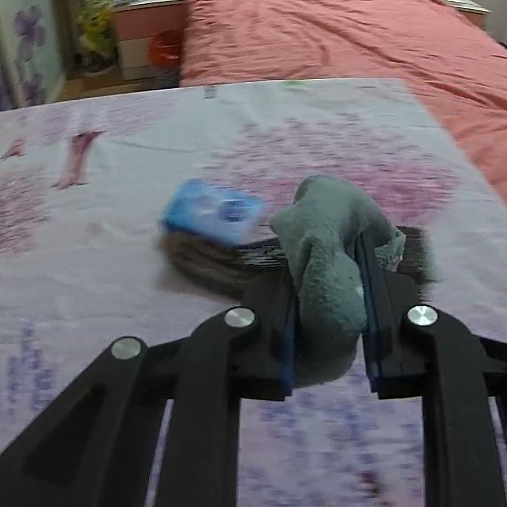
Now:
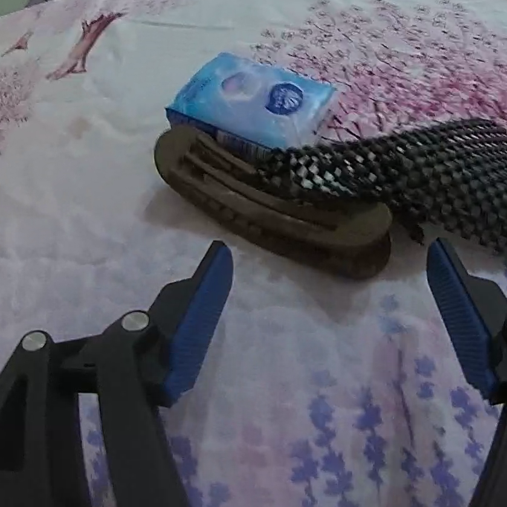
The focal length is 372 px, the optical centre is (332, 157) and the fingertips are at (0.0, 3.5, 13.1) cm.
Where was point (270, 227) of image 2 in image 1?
[237, 288]
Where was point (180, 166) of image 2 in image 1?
[177, 256]
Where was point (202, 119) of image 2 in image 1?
[186, 227]
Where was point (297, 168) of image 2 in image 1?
[245, 254]
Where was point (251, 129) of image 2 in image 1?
[216, 232]
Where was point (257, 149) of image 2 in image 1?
[221, 244]
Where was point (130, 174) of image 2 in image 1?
[142, 261]
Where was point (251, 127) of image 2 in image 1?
[216, 231]
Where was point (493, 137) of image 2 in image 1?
[365, 223]
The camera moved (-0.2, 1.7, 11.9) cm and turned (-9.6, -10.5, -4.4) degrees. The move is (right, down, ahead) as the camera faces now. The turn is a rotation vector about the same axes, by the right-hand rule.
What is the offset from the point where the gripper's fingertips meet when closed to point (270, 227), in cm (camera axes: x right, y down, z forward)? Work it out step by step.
Same point in image 1: (237, 288)
Lens distortion: too large to triangulate
Depth: about 13.7 cm
Right of the camera = (x - centre x) * depth / focal length = (270 - 332) * 13.7 / 372 = -2.3 cm
Down from the camera = (y - centre y) * depth / focal length = (227 - 157) * 13.7 / 372 = 2.6 cm
From the fingertips = (right, down, depth) - fingertips = (-2.3, 2.6, 13.7) - (0.0, 3.5, 13.1) = (-2.3, -0.9, 0.6) cm
Between the fingers? maybe
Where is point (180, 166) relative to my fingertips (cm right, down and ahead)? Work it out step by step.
Same point in image 1: (177, 256)
Lens distortion: too large to triangulate
Depth: about 14.8 cm
Right of the camera: about -6.4 cm
Down from the camera: about 0.4 cm
From the fingertips = (right, down, depth) - fingertips = (-6.4, 0.4, 14.8) - (0.0, 3.5, 13.1) = (-6.4, -3.1, 1.7) cm
Between the fingers? no
